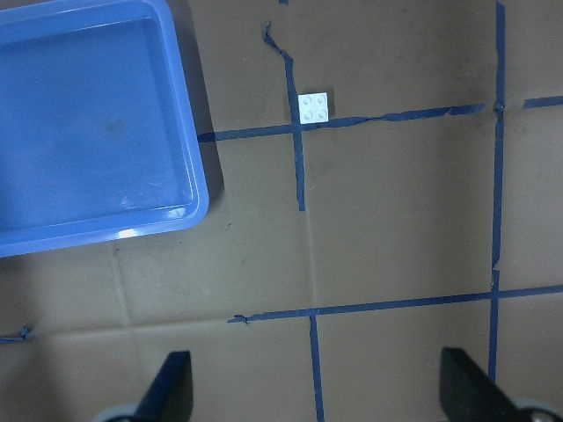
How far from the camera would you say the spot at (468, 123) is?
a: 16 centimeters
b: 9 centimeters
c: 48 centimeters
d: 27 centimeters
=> c
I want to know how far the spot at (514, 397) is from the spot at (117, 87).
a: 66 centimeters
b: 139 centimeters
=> a
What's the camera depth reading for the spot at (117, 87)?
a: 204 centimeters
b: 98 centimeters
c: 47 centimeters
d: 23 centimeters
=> c
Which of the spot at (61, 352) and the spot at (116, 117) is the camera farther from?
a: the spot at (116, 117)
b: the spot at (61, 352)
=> b
